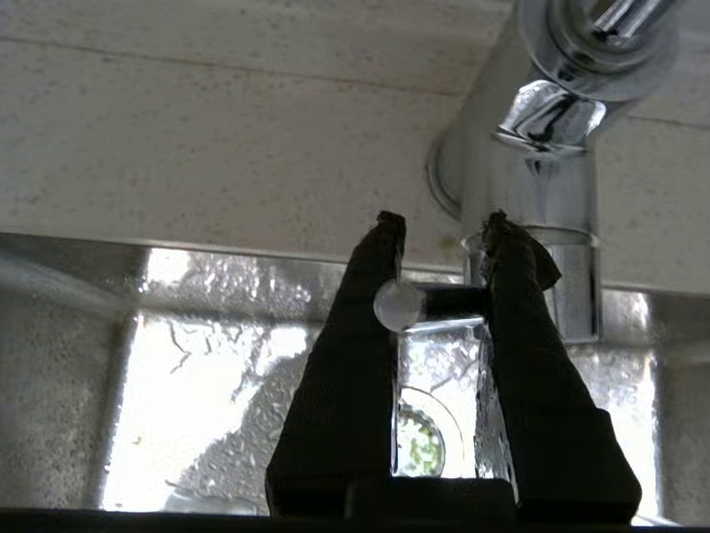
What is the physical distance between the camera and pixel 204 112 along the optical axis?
0.726 ft

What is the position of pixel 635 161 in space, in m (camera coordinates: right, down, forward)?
(0.134, -0.050, 0.218)

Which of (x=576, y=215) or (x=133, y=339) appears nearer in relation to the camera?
(x=576, y=215)

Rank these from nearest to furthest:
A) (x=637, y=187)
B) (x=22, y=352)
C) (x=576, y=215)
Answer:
(x=576, y=215) → (x=637, y=187) → (x=22, y=352)

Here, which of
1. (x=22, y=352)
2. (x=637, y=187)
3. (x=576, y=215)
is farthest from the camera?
(x=22, y=352)

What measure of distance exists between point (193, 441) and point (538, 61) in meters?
0.383

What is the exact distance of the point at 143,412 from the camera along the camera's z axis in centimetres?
40.0

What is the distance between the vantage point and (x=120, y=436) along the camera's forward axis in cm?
39.7

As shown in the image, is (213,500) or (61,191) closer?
(61,191)

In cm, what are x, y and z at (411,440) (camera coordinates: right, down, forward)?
(5.0, 14.5, 39.5)

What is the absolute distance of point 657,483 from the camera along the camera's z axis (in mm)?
370

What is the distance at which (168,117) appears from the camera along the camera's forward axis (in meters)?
0.222

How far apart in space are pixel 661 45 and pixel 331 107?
0.447 feet

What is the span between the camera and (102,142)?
0.723 feet

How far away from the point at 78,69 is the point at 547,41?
204 millimetres

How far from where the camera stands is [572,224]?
0.145 metres

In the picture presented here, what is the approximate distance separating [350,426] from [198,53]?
0.658ft

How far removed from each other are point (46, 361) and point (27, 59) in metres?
0.186

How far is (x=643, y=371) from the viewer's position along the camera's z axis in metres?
0.386

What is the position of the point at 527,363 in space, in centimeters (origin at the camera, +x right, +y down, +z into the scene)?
(3.2, 1.8, 8.6)

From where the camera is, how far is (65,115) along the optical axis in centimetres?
22.2

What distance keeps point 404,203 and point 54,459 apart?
0.985 feet

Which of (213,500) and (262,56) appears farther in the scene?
(213,500)
